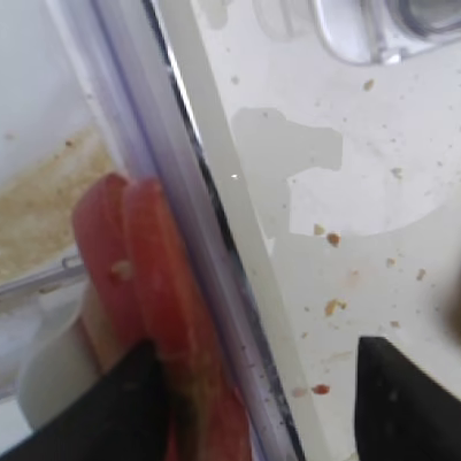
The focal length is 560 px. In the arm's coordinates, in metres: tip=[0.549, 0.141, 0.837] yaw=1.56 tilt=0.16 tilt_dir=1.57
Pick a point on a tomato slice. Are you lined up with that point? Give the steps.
Tomato slice: pixel (214, 445)
Going straight down, the gripper lands at: (233, 278)
Gap right in the image ≈ -0.012 m
Gap up in the image ≈ -0.017 m
Image right, in the arm's axes = (cos(yaw), sin(yaw)) = (cos(1.56), sin(1.56)) = (0.011, 1.000)
Image up, in the arm's axes = (-sin(yaw), cos(yaw)) = (-1.000, 0.011)
Move = gap right × image right + gap up × image up = -0.012 × (0.011, 1.000) + (-0.017) × (-1.000, 0.011) = (0.017, -0.012) m
New position = tip + move = (0.549, 0.141) + (0.017, -0.012) = (0.566, 0.129) m
Distance to move = √(0.017² + (-0.012)²) = 0.021 m
Lined up (within 0.02 m)? 0.021 ≥ 0.02, so no
